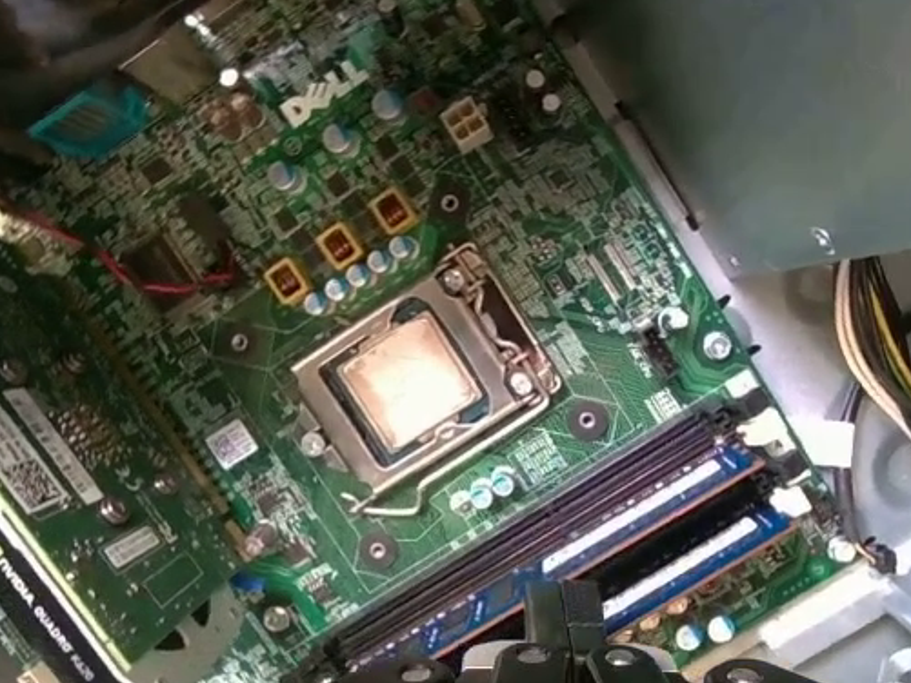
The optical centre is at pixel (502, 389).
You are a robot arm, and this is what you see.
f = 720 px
Estimate the offset from the camera to the CPU socket in cm, expressed along x right, y down, z forward.
Answer:
(-1.8, -0.5, 20.8)
